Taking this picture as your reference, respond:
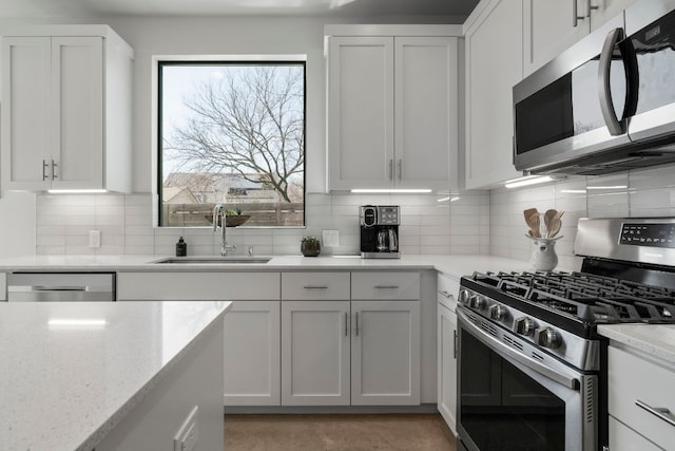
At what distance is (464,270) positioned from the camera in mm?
2131

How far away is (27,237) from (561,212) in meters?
3.34

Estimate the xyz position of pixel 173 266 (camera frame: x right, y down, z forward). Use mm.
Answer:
(-914, 229, 2426)

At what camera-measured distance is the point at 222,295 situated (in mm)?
2443

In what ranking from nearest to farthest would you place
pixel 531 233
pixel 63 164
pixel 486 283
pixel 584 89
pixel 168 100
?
pixel 584 89
pixel 486 283
pixel 531 233
pixel 63 164
pixel 168 100

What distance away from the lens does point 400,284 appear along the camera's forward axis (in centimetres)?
246

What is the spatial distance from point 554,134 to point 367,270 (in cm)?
122

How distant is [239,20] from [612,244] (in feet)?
8.85

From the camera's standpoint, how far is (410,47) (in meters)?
2.73

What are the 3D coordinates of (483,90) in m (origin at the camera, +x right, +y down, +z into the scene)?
(0.82, -0.75, 2.43)

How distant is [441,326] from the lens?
2371 mm

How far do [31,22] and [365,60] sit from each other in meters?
2.42

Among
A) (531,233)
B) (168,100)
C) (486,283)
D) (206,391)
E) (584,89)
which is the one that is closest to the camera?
(206,391)

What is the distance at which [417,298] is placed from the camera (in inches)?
96.8

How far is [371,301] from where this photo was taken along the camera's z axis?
245 centimetres

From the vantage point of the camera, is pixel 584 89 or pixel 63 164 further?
pixel 63 164

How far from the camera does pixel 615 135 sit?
1.26 m

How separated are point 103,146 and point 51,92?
1.49 feet

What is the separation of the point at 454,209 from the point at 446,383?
128 cm

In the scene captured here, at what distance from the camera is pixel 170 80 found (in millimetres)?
3221

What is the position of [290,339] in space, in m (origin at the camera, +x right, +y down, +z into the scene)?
(-0.26, 0.64, 2.45)

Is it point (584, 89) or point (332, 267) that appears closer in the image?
point (584, 89)

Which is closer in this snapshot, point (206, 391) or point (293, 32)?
point (206, 391)
